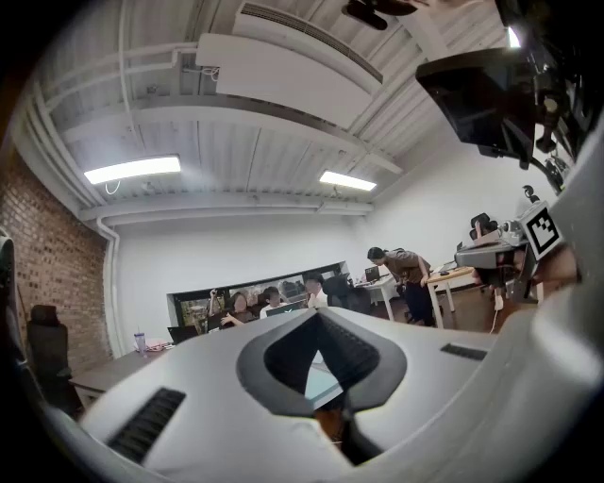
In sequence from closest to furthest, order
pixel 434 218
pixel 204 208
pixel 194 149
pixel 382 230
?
pixel 194 149, pixel 204 208, pixel 434 218, pixel 382 230

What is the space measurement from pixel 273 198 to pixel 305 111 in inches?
45.30

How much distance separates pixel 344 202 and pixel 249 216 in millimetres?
1709

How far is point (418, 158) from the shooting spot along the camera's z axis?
193.0 centimetres

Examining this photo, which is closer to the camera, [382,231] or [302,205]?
[302,205]

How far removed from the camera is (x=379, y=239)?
2917mm

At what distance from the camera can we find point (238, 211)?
1825mm

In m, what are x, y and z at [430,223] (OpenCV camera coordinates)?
(2.249, -0.316, 2.032)

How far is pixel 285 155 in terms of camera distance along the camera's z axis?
1731 mm

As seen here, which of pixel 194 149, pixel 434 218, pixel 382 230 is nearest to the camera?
pixel 194 149

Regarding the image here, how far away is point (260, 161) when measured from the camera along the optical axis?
5.612 feet

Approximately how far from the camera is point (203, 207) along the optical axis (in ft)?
4.906

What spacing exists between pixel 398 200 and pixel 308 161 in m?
1.958

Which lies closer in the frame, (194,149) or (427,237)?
(194,149)

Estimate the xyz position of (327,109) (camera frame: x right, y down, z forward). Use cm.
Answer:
(21.1, -121.8, 103.5)

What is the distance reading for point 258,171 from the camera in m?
1.848

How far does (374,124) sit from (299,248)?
225.6cm

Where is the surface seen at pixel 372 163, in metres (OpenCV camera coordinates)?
(1.204, -1.371, 2.203)

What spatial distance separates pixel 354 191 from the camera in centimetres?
287.5

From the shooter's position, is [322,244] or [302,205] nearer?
[302,205]

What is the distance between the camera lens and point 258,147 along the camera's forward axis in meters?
1.504

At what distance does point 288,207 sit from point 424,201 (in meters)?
2.425

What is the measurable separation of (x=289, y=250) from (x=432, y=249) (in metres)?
2.577
